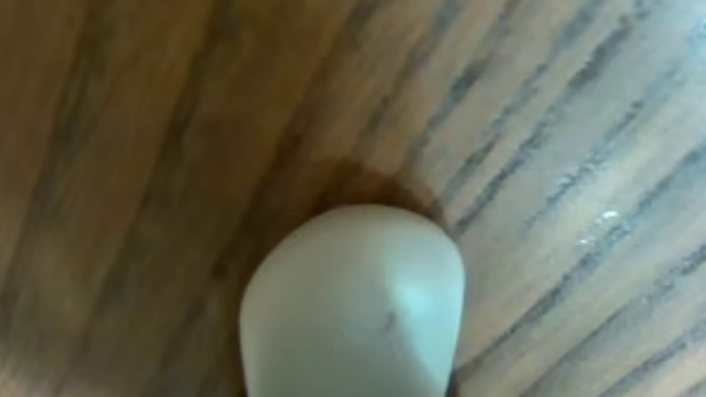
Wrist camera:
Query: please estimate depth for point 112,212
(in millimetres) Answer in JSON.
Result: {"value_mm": 73}
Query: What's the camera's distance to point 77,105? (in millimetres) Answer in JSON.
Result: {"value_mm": 66}
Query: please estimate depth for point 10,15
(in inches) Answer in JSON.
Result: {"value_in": 2.4}
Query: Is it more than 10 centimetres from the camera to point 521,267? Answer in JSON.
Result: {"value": false}
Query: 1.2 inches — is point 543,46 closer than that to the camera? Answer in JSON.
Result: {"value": false}
